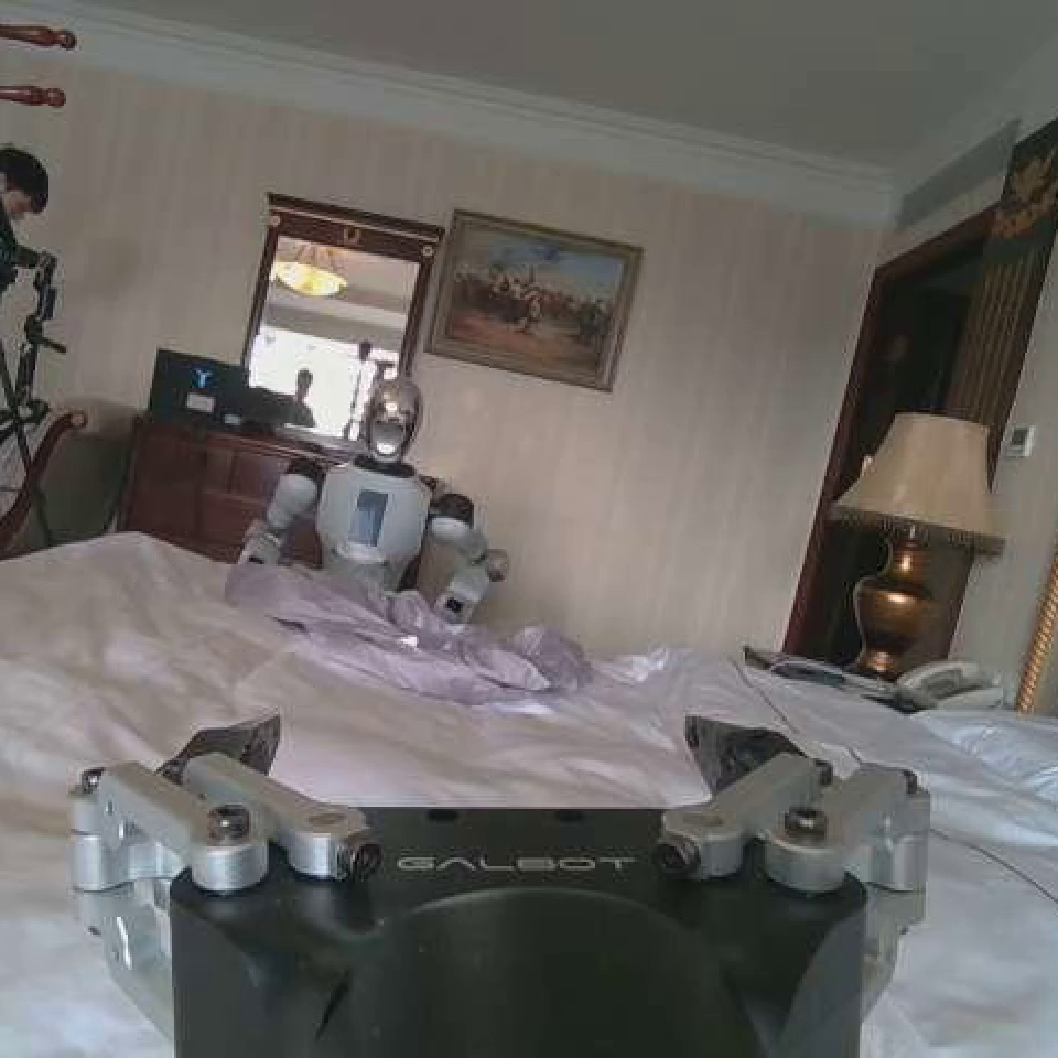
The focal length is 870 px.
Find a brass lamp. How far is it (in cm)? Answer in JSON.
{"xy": [922, 490], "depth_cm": 222.4}
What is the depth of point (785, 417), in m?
3.608
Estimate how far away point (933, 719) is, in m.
1.635
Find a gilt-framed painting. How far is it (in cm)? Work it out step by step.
Position in the image: (534, 298)
Opposite edges: (442, 280), (625, 319)
Apparent size = √((625 − 442)² + (319 − 280)²) = 187 px
True size ≈ 78.5 cm
Distance = focal length × true size ÷ apparent size = 870 × 78.5 ÷ 187 = 365.2 cm
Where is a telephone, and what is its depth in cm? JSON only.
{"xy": [951, 684], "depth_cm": 202.7}
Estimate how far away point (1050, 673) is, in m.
2.021
